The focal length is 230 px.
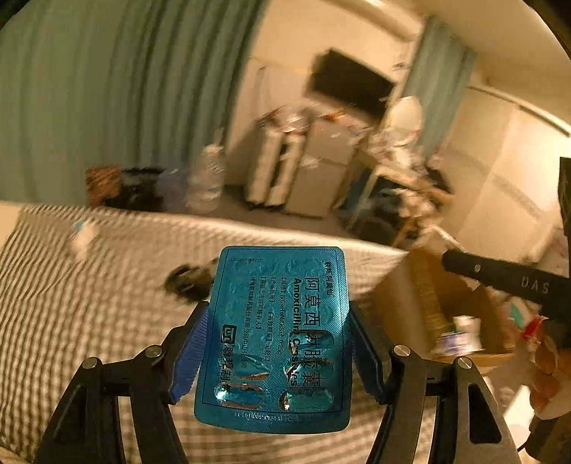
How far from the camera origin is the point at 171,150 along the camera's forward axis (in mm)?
1802

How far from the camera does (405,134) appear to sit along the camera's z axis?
1940 millimetres

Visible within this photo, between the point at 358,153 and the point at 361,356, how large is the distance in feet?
7.087

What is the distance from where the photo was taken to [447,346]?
30.6cm

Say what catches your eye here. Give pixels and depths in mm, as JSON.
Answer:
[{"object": "blue pill strip", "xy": [276, 338], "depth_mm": 96}]

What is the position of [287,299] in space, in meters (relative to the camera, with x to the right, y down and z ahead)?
(0.001, 0.032, 0.108)

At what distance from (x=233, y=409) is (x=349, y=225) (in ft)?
6.719

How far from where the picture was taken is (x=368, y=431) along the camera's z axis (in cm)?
24.0

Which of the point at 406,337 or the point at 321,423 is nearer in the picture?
the point at 321,423

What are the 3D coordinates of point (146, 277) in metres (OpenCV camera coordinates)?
(-0.236, 0.074, 0.343)

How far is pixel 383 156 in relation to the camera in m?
1.799

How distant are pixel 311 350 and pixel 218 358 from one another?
42 millimetres

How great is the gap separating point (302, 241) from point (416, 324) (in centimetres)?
31.9

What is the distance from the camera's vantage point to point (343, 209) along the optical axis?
7.540 ft

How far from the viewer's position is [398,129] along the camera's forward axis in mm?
1905

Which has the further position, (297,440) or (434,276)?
(434,276)

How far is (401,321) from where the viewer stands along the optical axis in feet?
1.027

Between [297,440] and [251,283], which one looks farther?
[297,440]
